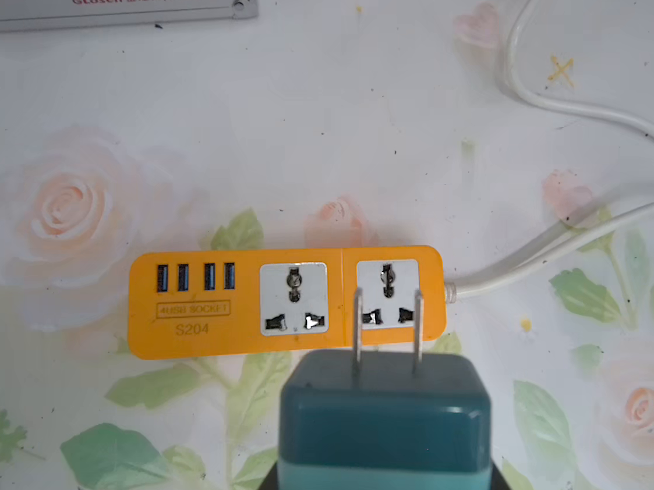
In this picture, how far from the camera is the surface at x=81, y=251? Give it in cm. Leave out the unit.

24.2

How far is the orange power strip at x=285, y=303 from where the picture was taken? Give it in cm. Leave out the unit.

20.7

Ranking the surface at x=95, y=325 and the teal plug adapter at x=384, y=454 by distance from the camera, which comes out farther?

surface at x=95, y=325

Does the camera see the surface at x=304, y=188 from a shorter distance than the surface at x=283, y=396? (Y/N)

N

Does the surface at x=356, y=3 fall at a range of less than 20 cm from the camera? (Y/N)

N

